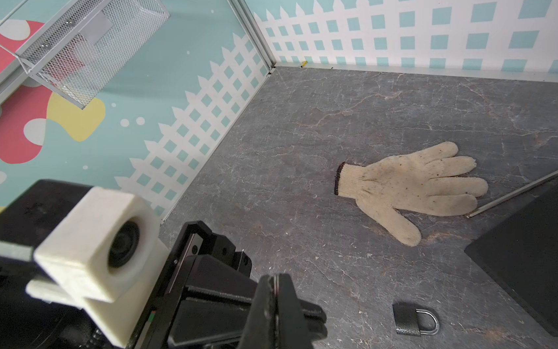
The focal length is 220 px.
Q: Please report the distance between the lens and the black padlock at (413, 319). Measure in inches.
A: I'd estimate 11.7 in.
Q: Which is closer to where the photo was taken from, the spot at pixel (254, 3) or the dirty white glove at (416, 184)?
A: The dirty white glove at (416, 184), it seems.
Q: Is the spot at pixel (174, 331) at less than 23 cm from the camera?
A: yes
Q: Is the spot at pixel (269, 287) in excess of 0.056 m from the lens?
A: yes
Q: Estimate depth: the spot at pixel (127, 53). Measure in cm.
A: Estimated at 42.9 cm.
